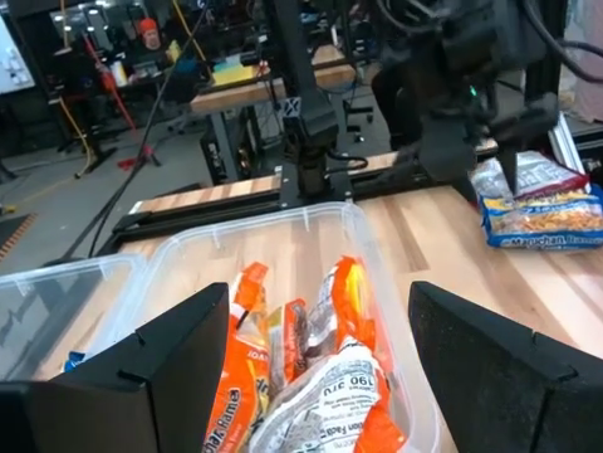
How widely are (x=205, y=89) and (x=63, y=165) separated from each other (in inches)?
136.98

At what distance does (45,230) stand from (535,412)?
142.09 inches

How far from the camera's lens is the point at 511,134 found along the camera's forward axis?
443 millimetres

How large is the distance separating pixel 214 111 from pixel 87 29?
3031mm

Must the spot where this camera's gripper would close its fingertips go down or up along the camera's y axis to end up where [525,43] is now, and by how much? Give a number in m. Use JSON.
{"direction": "up", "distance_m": 0.180}

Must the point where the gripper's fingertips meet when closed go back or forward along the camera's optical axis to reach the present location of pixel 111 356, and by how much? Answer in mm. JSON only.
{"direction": "back", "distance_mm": 46}

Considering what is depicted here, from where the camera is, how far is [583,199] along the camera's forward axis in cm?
53.4

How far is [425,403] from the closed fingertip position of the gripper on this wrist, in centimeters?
11.7

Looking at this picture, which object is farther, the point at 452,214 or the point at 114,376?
the point at 452,214

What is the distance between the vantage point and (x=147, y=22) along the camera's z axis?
401.5 centimetres

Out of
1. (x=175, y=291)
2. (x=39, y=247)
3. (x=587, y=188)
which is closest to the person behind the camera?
(x=175, y=291)

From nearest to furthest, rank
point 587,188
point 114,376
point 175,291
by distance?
1. point 114,376
2. point 175,291
3. point 587,188

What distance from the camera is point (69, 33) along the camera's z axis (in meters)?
4.03

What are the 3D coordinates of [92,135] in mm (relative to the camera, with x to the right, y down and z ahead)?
(-2337, -1016, 4394)

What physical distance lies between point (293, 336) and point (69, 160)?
524.8cm

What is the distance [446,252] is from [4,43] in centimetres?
530.7

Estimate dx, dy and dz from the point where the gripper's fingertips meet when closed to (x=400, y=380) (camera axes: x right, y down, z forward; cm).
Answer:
(4.5, 5.8, 9.8)

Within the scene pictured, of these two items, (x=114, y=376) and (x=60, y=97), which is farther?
(x=60, y=97)

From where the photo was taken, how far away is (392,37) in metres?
0.43

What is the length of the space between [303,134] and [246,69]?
5.442 ft

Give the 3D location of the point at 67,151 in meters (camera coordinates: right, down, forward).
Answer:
(-2.870, -0.915, 4.797)

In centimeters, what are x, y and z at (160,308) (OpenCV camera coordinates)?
(-12.2, 7.1, 34.1)

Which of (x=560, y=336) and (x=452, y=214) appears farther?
(x=452, y=214)

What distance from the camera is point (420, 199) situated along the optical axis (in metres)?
0.69

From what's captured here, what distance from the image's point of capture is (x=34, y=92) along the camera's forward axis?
4.49 m

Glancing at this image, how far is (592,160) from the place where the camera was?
0.70 m

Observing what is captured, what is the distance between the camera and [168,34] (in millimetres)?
3999
